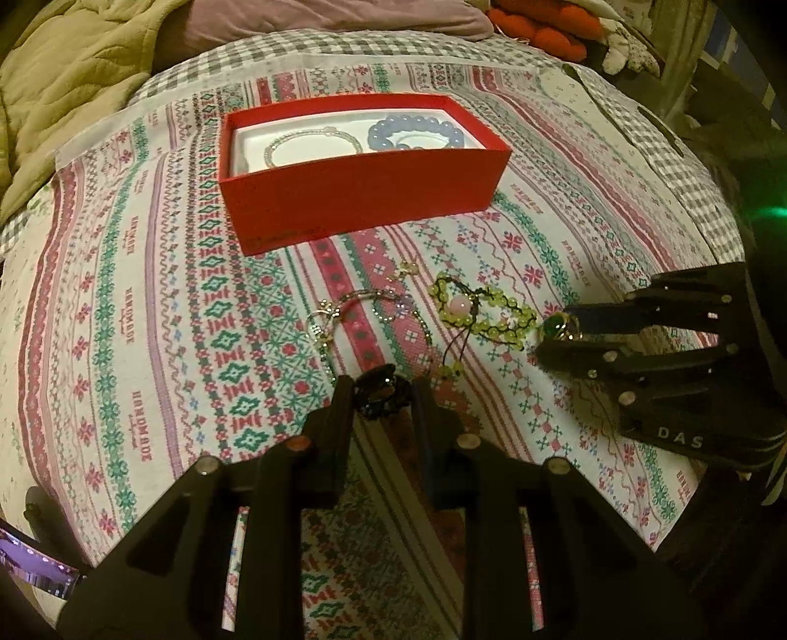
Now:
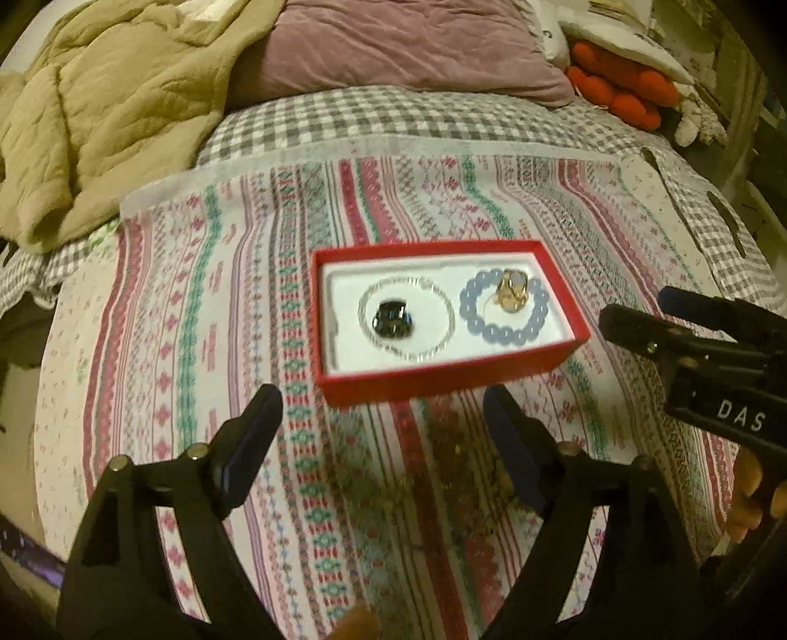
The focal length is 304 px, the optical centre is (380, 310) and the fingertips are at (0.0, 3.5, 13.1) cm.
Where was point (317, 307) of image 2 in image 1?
[227, 154]
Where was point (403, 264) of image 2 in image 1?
[311, 119]
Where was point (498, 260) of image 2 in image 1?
[407, 112]
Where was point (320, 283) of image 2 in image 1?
[231, 138]
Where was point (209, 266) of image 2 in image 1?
[135, 177]
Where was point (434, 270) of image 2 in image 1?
[343, 122]
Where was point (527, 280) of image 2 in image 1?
[438, 124]
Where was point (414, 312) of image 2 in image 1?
[321, 152]
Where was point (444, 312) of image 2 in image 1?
[352, 149]
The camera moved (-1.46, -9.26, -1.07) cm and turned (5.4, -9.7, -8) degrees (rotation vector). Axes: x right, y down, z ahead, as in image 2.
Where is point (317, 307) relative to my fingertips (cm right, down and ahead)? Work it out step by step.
Same point in image 1: (227, 154)
Lens distortion: too large to triangulate
Depth: about 17.7 cm
Right of the camera = (x - centre x) * depth / focal length = (317 - 380) * 17.7 / 304 = -3.7 cm
Down from the camera = (y - centre y) * depth / focal length = (307 - 310) * 17.7 / 304 = -0.2 cm
Offset = (right, down, depth) - fingertips = (-3.7, -0.2, 17.7) - (0.0, 3.5, 13.1) = (-3.7, -3.7, 4.6) cm
Between the fingers? no
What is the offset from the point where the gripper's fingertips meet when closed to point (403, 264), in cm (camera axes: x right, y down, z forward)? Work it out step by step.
Same point in image 1: (311, 119)
Lens distortion: too large to triangulate
Depth: about 21.2 cm
Right of the camera = (x - centre x) * depth / focal length = (403 - 380) * 21.2 / 304 = 1.6 cm
Down from the camera = (y - centre y) * depth / focal length = (264 - 310) * 21.2 / 304 = -3.2 cm
Offset = (right, down, depth) - fingertips = (1.6, -3.2, 21.2) - (0.0, 3.5, 13.1) = (1.6, -6.7, 8.1) cm
Between the fingers? no
